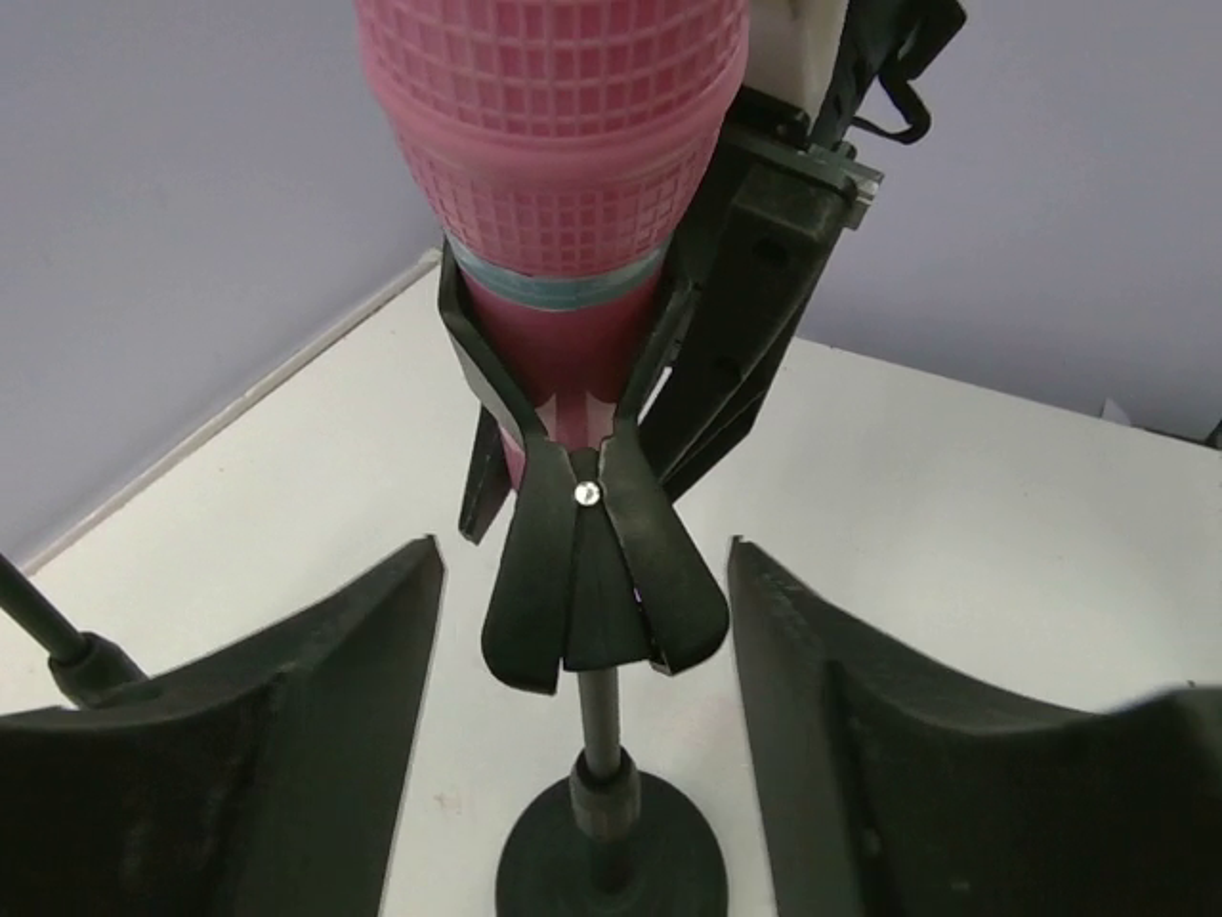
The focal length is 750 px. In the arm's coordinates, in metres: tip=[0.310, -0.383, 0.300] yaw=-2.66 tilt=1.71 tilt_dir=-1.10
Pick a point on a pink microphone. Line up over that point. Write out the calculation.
Pink microphone: pixel (558, 123)
Going straight down, the gripper lands at: (584, 561)
Offset right in the picture ≈ 0.003 m
Offset up in the picture ≈ -0.005 m (measured in the arm's xy plane; from this camera angle, the point appears above the landing spot)
Picture right, in the arm's axes = (cos(yaw), sin(yaw)) = (cos(-2.66), sin(-2.66)) = (-0.886, -0.463)
Picture up, in the arm's axes = (-sin(yaw), cos(yaw)) = (0.463, -0.886)
Move = offset right × picture right + offset up × picture up = 0.003 × (-0.886, -0.463) + (-0.005) × (0.463, -0.886) = (-0.005, 0.003) m
Goal = tip + move = (0.310, -0.383) + (-0.005, 0.003) = (0.305, -0.380) m
Length of the move = √((-0.005)² + 0.003²) = 0.006 m
Lined up before the move (within 0.02 m)? 0.006 < 0.02, so yes
